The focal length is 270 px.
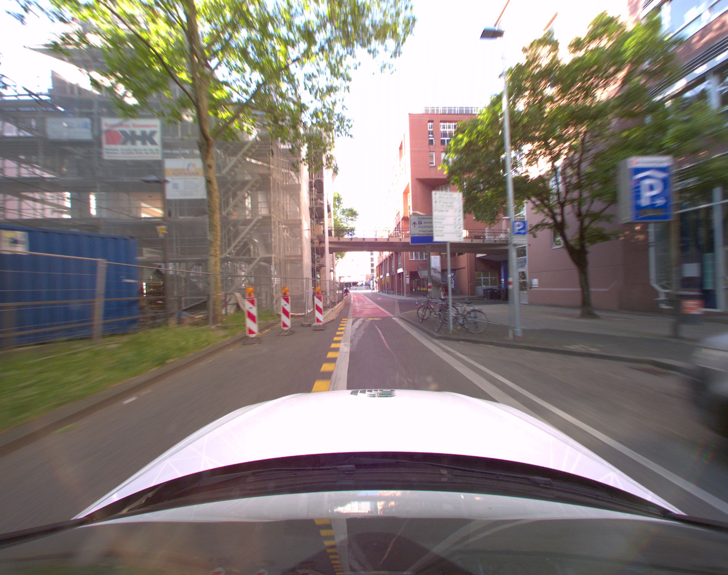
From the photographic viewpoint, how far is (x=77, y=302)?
5.54m

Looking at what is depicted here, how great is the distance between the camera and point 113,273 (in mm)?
7054

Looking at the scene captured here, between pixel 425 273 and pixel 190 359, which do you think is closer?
pixel 190 359

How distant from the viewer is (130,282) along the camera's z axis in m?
7.35

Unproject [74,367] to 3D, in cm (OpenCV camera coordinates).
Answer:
(-494, 135, 457)

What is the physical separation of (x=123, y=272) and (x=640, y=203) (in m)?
13.1

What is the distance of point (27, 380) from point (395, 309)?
55.4 ft

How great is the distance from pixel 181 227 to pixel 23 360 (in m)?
13.2

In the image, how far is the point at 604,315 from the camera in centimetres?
1122

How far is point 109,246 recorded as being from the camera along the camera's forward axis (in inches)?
277

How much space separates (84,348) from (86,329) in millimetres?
1831

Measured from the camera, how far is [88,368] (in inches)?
173

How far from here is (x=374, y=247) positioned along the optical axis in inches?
957

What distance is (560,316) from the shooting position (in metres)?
11.7

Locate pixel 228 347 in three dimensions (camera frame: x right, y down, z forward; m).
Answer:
(-3.76, 1.62, 7.31)

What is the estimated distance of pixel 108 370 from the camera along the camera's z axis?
4.59m

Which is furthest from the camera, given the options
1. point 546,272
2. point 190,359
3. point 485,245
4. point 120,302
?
point 485,245

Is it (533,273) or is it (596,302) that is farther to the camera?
(533,273)

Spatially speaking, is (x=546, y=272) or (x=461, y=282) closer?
(x=546, y=272)

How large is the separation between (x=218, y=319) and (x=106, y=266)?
12.1 ft

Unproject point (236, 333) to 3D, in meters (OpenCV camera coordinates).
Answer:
(-4.24, 1.51, 8.74)

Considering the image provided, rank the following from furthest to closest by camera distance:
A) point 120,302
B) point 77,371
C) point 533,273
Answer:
point 533,273, point 120,302, point 77,371

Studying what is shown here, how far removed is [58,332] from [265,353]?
4.70 meters
